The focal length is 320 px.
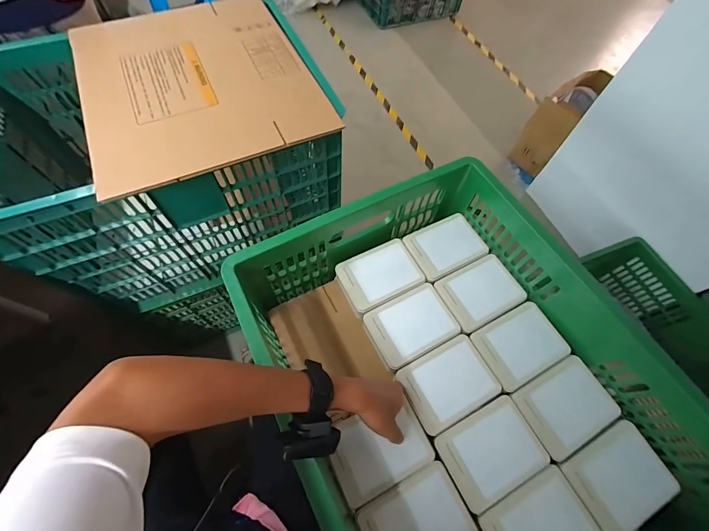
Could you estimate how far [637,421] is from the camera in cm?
47.7

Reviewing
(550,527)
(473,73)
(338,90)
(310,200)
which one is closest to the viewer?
(550,527)

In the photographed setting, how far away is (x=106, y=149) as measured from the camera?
0.523 metres

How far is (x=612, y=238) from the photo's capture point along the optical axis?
0.984m

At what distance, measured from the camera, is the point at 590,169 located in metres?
1.059

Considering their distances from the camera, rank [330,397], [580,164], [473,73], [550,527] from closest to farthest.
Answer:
[330,397] → [550,527] → [580,164] → [473,73]

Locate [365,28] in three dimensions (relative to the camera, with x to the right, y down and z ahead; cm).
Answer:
(6.5, -144.8, 195.7)

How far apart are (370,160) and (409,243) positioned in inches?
47.14

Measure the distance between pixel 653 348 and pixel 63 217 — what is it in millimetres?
903

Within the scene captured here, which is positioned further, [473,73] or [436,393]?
[473,73]

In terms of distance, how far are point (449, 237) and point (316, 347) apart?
1.050 ft

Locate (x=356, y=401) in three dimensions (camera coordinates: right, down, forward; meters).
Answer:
(0.003, 0.155, 0.366)

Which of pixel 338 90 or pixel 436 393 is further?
pixel 338 90

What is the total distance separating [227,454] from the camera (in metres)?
0.775

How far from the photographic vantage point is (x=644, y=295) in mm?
978

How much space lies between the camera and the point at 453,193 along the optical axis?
61.5 cm

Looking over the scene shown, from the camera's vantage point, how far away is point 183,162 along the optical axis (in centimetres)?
53.0

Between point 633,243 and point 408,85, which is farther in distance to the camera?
point 408,85

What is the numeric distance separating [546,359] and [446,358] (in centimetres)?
15.1

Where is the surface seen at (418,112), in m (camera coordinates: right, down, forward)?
(0.375, -0.894, 1.877)

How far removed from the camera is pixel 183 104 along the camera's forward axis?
1.906ft

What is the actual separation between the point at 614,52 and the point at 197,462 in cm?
278.2

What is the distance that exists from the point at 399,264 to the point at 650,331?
40.40 inches
